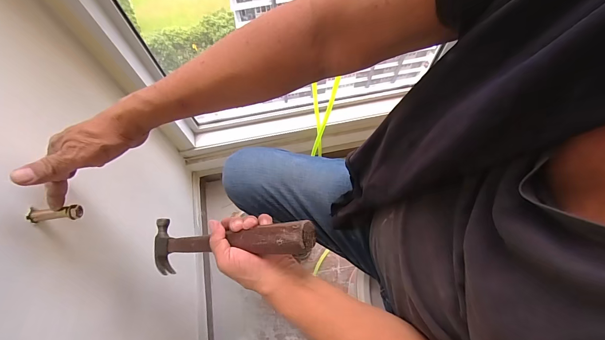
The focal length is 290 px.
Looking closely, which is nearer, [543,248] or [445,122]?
[543,248]

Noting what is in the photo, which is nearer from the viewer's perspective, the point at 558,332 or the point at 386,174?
the point at 558,332

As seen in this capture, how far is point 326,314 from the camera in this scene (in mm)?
349

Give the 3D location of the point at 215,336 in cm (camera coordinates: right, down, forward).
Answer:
(-25.0, 47.7, 82.6)

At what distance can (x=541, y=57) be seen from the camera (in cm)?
17.6

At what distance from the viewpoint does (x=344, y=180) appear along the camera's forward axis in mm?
515

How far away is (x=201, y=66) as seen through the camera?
11.53 inches

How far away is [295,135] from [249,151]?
0.39 meters

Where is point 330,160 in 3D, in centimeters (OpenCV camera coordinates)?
(5.2, -1.9, 55.3)

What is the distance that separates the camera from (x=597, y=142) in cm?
18.7

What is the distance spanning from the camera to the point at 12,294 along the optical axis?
1.004 ft

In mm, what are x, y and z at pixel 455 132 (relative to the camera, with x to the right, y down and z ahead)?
(123, -30, 237)

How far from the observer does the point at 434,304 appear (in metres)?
0.30

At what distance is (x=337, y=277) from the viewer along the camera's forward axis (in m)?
0.92

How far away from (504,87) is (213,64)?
249 millimetres

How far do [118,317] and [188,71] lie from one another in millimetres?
430

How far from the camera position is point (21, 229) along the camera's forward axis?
1.098 ft

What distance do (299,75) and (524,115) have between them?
0.20 meters

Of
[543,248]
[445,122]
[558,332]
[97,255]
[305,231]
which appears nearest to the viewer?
[558,332]

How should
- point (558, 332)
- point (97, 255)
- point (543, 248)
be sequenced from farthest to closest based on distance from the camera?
point (97, 255), point (543, 248), point (558, 332)

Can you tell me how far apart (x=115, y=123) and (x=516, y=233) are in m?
0.38

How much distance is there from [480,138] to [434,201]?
0.09 metres

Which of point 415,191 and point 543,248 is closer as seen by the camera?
point 543,248
